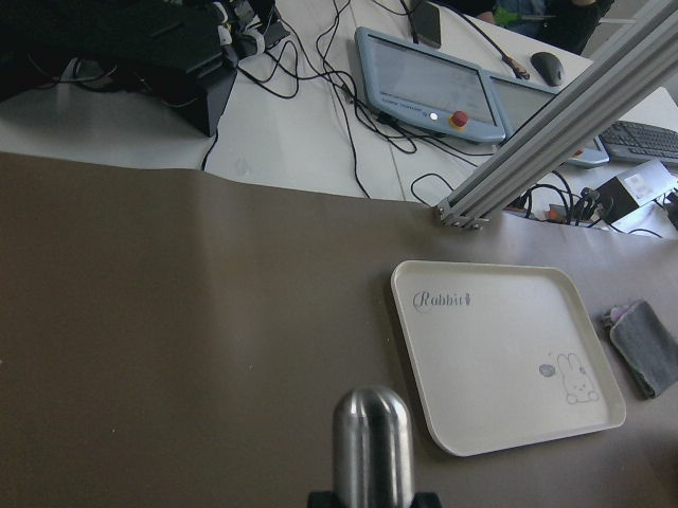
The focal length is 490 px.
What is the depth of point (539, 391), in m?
0.585
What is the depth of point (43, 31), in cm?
51.1
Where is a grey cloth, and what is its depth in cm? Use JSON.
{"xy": [639, 336], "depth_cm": 70.8}
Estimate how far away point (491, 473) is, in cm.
50.4
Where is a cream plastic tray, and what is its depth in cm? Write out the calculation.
Location: (512, 367)
Endpoints: (487, 264), (532, 442)
Span in pixels = sqrt((532 - 487)**2 + (442 - 264)**2) = 184 px
Real span ~ 21.7 cm
Distance from the camera = focal length * real span / span in pixels = 490 * 21.7 / 184 = 57.8 cm
